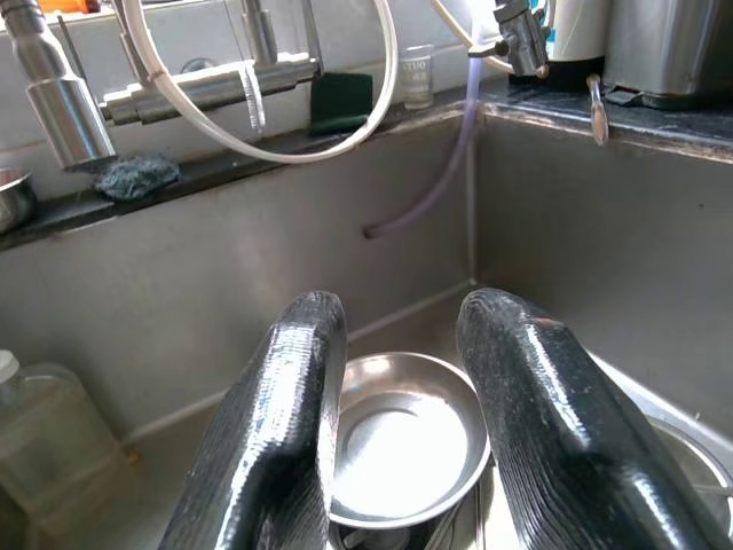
<question>Relative to the camera, is the surface at x=97, y=140 nearer than the dish near x=401, y=429?
A: No B: Yes</question>
<answer>B</answer>
<question>In three-dimensional space, how far apart are the surface at x=590, y=362 and the surface at x=70, y=501?
A: 32.2 cm B: 65.2 cm C: 45.8 cm D: 92.8 cm</question>
<answer>C</answer>
<question>I'd like to know how much farther the surface at x=446, y=511 is than the surface at x=590, y=362 from where the camera is.
A: 54.2 cm B: 29.1 cm</question>
<answer>B</answer>
